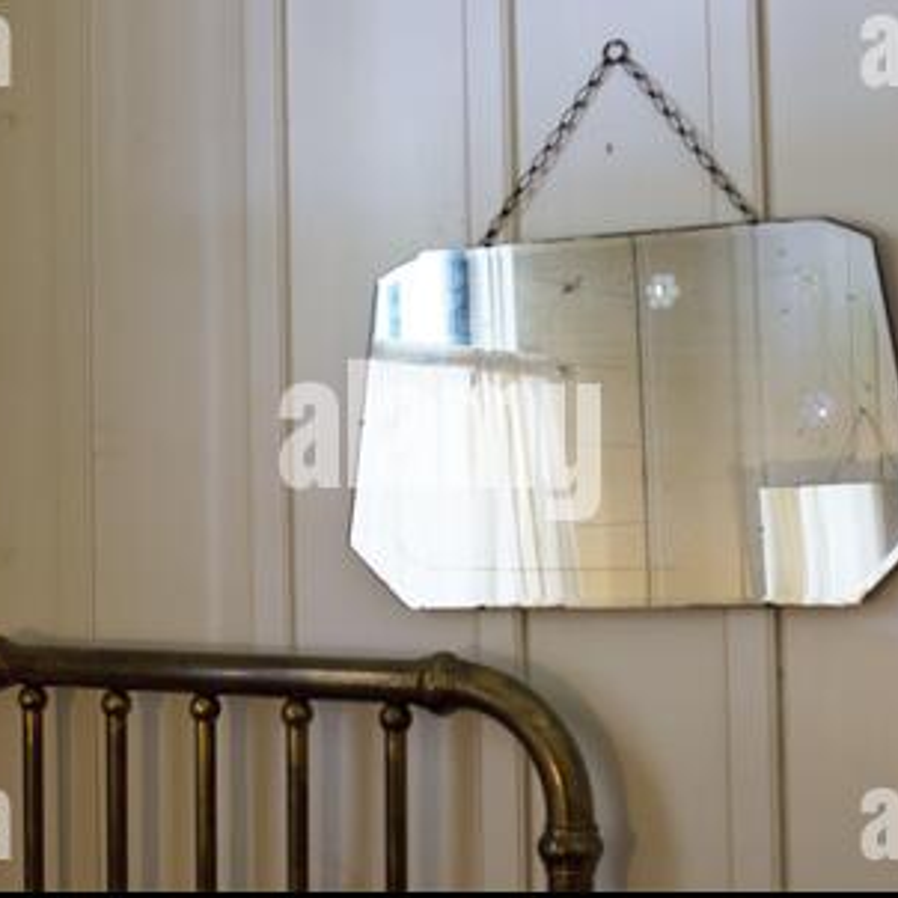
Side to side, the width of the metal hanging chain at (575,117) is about 24 cm.
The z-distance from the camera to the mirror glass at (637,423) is 216 cm.
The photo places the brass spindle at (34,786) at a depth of 235 cm.
